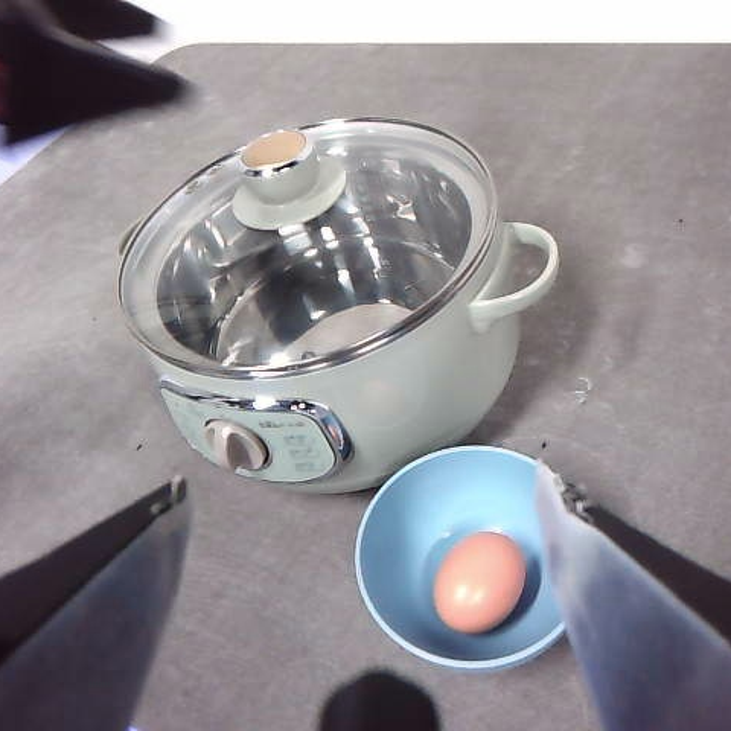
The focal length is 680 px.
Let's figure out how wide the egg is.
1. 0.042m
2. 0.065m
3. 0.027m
1
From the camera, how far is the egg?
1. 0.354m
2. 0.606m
1
